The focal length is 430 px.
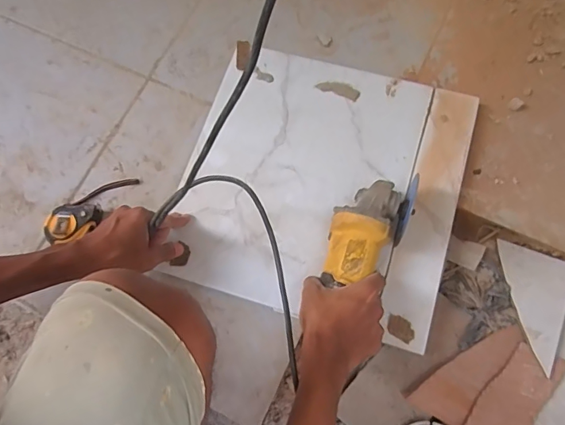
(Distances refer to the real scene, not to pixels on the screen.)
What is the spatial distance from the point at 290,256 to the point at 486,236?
31.3 cm

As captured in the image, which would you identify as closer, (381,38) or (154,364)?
(154,364)

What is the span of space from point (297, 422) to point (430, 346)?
286 mm

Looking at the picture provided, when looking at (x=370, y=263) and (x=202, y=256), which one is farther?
(x=202, y=256)

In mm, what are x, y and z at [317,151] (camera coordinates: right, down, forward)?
(55, -94, 671)

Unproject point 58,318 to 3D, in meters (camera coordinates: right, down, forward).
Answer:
(-0.145, 0.069, 0.281)

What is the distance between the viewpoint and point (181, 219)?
0.63 m

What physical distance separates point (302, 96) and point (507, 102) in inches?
13.06

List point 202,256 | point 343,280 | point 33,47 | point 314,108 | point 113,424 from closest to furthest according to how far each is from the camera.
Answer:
1. point 113,424
2. point 343,280
3. point 202,256
4. point 314,108
5. point 33,47

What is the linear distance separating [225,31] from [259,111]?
174 mm

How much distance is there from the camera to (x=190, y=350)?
0.29m

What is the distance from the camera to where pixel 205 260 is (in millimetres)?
621

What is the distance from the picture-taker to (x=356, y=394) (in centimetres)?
58.6

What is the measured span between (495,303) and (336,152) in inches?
12.60

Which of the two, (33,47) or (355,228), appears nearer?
(355,228)

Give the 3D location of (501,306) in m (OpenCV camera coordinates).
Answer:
(0.321, 0.137, 0.628)

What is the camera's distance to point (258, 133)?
2.222ft

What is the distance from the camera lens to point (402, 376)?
1.932ft

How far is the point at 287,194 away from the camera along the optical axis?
0.65 m

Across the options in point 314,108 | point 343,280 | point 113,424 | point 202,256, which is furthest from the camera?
point 314,108

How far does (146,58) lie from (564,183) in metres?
0.70

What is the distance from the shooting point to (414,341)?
1.855 feet

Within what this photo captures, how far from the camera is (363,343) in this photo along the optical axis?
0.49 meters
